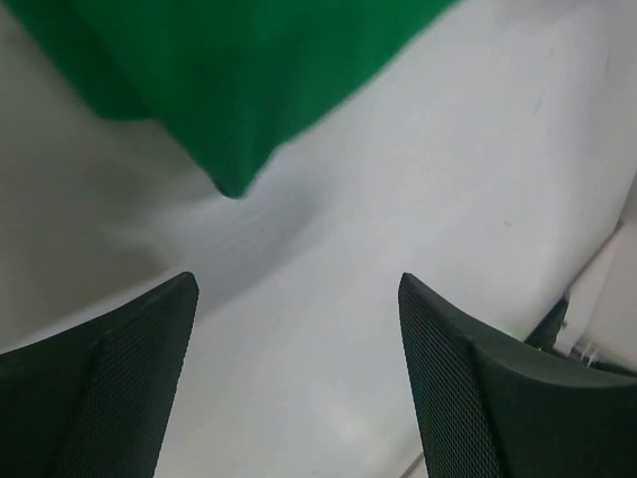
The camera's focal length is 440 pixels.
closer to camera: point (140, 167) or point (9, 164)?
It looks like point (9, 164) is nearer.
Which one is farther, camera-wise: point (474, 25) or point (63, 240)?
Point (474, 25) is the farther one.
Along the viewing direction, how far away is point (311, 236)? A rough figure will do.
Roughly 20 cm.
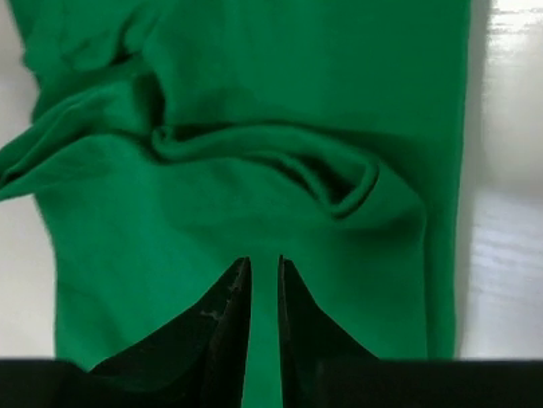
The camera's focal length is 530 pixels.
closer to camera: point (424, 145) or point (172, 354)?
It looks like point (172, 354) is nearer.
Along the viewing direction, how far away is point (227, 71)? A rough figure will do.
Roughly 18 cm.
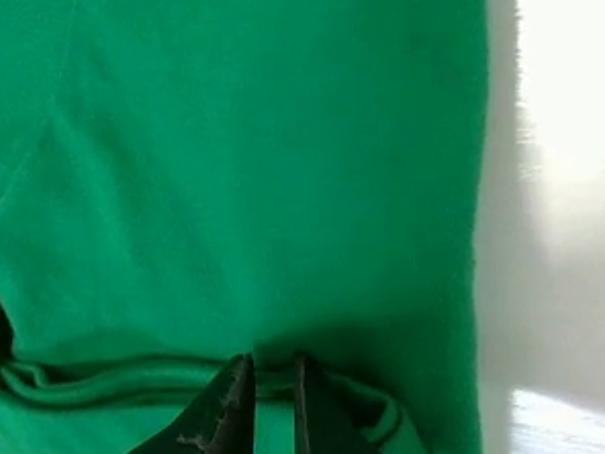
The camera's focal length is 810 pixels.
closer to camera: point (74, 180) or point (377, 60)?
It looks like point (377, 60) is nearer.
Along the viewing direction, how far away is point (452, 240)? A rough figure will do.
Roughly 13 cm.
